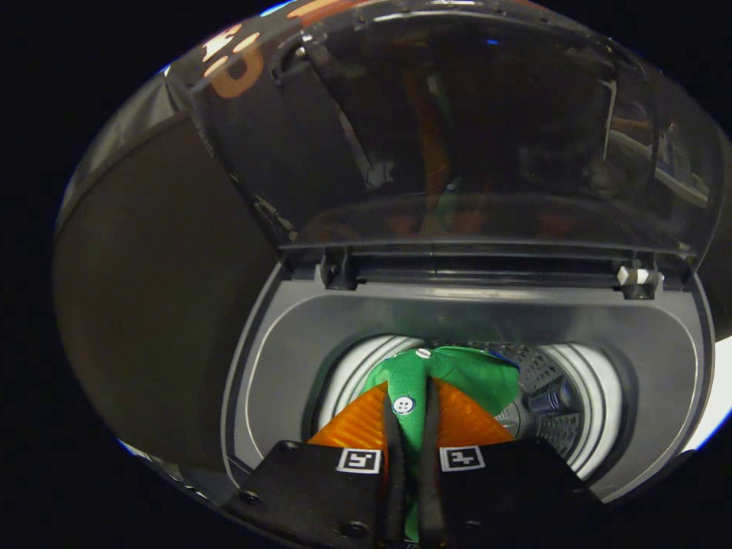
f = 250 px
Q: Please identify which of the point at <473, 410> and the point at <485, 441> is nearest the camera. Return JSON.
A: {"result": "point at <485, 441>"}
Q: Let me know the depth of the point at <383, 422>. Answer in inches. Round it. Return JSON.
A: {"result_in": 4}
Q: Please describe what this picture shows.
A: A gripper with orange and black fingers holds a green garment with buttons at the opening of a top-loading washing machine whose dark, translucent lid is raised.
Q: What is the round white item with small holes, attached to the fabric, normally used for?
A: Fastening clothing
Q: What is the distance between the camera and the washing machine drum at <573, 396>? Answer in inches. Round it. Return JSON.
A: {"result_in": 6}
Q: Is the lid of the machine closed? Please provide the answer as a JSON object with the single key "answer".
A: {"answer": "no"}
